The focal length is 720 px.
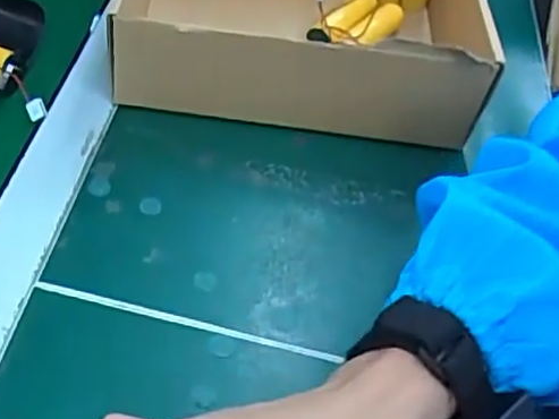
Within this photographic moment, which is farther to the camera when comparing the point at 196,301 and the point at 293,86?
the point at 293,86

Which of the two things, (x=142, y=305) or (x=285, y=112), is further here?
(x=285, y=112)

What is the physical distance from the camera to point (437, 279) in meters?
0.324

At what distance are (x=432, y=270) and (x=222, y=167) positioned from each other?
0.562 feet

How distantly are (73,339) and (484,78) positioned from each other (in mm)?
280

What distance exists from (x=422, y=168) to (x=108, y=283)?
0.220m

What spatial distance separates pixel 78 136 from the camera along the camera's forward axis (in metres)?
0.464

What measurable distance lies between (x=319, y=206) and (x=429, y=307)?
0.150 meters

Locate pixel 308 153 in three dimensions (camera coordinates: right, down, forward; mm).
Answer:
(18, -37, 480)

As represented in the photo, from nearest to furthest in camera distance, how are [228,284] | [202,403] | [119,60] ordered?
[202,403] → [228,284] → [119,60]

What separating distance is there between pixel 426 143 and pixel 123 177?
20.0 centimetres

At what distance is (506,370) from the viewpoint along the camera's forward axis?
317 millimetres

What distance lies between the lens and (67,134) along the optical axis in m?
0.474

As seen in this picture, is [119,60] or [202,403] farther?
[119,60]

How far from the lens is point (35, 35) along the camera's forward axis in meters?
0.479

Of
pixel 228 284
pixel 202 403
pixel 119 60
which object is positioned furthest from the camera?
pixel 119 60

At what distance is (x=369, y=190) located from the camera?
0.468m

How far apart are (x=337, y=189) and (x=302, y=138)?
46 millimetres

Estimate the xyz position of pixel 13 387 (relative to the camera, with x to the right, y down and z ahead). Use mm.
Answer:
(-131, 88, 351)

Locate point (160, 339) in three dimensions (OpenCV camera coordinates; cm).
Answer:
(-6.3, 6.7, 38.1)

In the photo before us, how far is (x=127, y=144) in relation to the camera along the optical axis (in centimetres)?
45.9

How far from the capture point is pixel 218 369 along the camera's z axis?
1.227 feet

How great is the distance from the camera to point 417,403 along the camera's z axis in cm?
28.4
